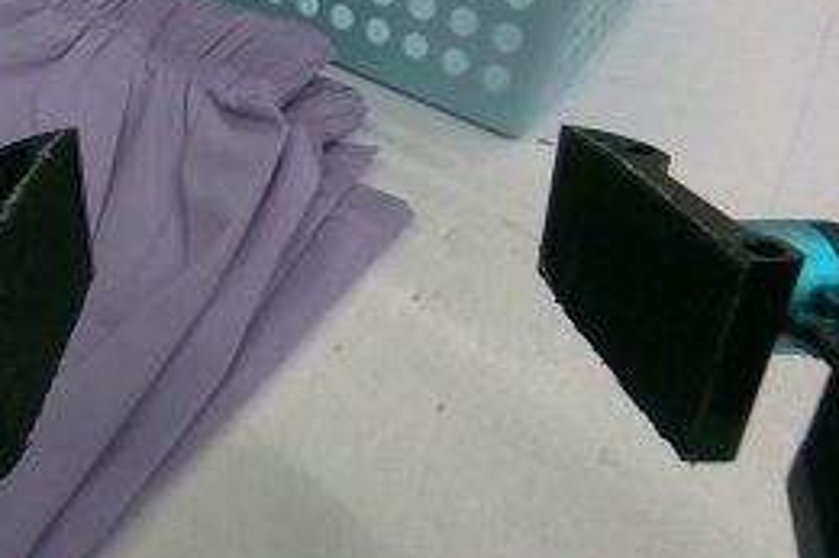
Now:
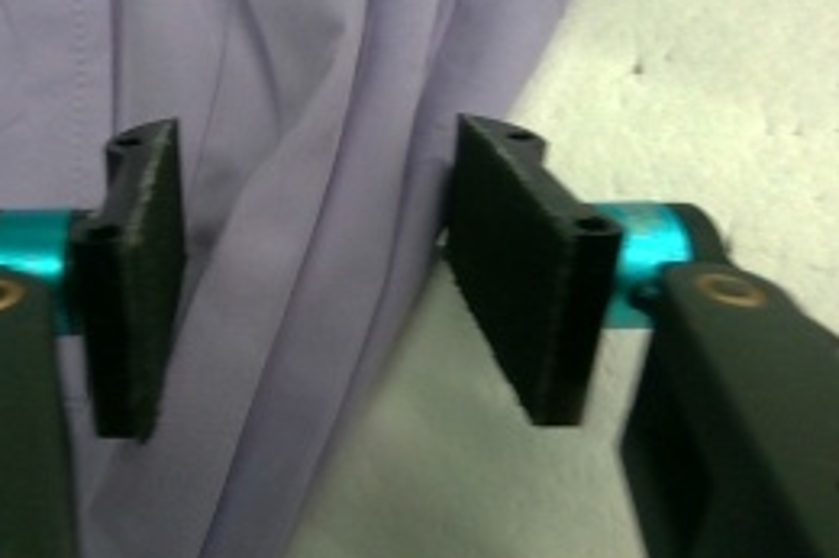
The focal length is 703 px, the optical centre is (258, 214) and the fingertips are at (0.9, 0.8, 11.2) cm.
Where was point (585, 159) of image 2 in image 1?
[368, 342]
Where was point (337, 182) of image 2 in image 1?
[208, 310]
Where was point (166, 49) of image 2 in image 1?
[128, 216]
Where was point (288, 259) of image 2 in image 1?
[163, 344]
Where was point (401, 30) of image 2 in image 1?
[269, 238]
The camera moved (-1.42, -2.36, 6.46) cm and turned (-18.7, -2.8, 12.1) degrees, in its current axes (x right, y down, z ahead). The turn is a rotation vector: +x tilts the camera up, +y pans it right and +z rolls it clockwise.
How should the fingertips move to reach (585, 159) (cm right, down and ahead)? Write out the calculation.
Same point in image 1: (368, 342)
Lens distortion: small
With the camera's turn undone = (368, 342) rotated by (18.7, 2.8, -12.1) degrees = (404, 82)
Disparity in x = 404 - 585 = -181 px
Pixels from centre = 404 - 258 = 146 px
Depth = (focal length * move right - pixels from centre * move ahead) / disparity = (703 * (-1.42) - 146 * 6.46) / (-181) = (-998.26 - 943.16) / (-181) = -1941.42 / (-181) = 10.7 cm
Right of the camera = (x - centre x) * depth / focal length = (585 - 258) * 10.7 / 703 = 5.0 cm
Down from the camera = (y - centre y) * depth / focal length = (159 - 214) * 10.7 / 703 = -0.8 cm
From the fingertips = (right, down, depth) - fingertips = (5.0, -0.8, 10.7) - (0.9, 0.8, 11.2) = (4.1, -1.6, -0.5) cm
Would closing now pinch that exact spot? maybe
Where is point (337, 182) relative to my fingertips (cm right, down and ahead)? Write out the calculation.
Same point in image 1: (208, 310)
Lens distortion: small
With the camera's turn undone = (208, 310) rotated by (18.7, 2.8, -12.1) degrees = (239, 85)
Disparity in x = 239 - 337 = -98 px
Pixels from centre = 239 - 258 = -19 px
Depth = (focal length * move right - pixels from centre * move ahead) / disparity = (703 * (-1.42) - (-19) * 6.46) / (-98) = (-998.26 - (-122.74)) / (-98) = -875.52 / (-98) = 8.9 cm
Right of the camera = (x - centre x) * depth / focal length = (337 - 258) * 8.9 / 703 = 1.0 cm
Down from the camera = (y - centre y) * depth / focal length = (182 - 214) * 8.9 / 703 = -0.4 cm
From the fingertips = (right, down, depth) - fingertips = (1.0, -0.4, 8.9) - (0.9, 0.8, 11.2) = (0.1, -1.2, -2.3) cm
Would closing now pinch that exact spot? no
